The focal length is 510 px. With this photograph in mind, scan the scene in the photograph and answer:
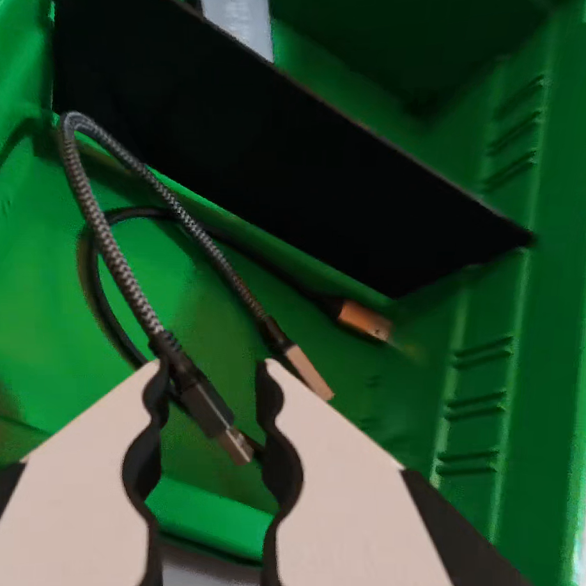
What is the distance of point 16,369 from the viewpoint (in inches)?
7.21

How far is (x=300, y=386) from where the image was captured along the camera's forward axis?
0.117 meters

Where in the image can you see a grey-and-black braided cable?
(117,262)

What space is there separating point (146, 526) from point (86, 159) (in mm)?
197

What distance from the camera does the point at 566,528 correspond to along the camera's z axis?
15.5 centimetres

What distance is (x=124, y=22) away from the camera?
0.610ft

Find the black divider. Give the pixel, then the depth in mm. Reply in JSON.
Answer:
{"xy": [266, 113], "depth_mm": 204}

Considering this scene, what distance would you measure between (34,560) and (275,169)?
0.611 ft

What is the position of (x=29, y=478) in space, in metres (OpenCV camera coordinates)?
(-0.046, 0.032, 0.079)

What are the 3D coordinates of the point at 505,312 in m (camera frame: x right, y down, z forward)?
(0.081, 0.011, 0.221)

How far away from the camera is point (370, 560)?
71 millimetres

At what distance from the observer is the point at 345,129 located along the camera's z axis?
20.3 cm

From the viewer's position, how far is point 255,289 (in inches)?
9.97

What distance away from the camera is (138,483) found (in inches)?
3.73
